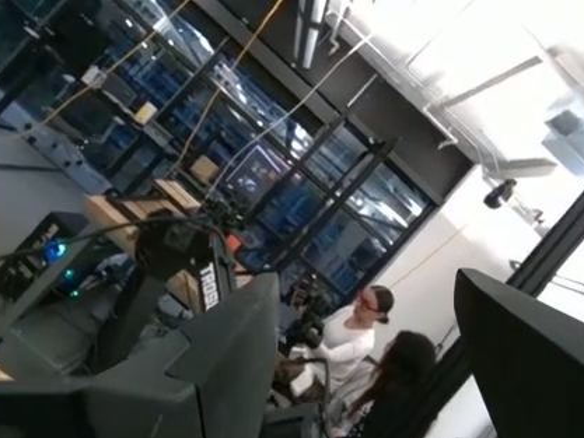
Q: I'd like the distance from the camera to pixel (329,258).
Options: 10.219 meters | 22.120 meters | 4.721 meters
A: 4.721 meters
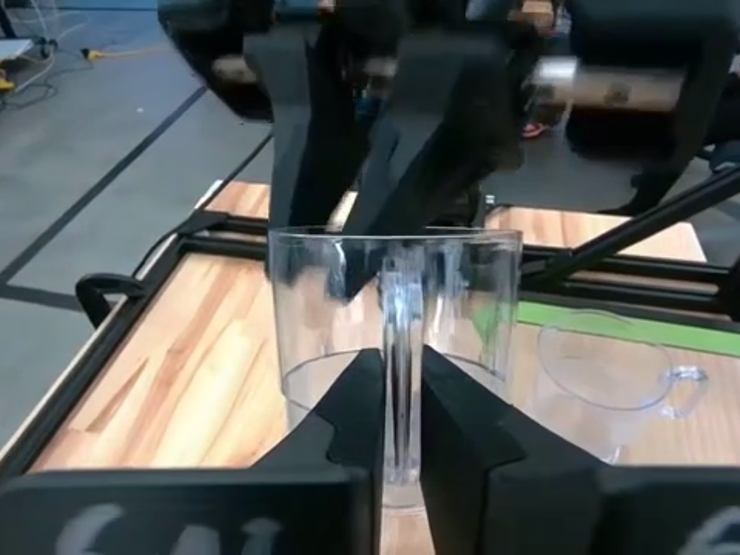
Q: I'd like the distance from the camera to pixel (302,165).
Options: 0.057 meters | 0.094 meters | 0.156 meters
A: 0.156 meters
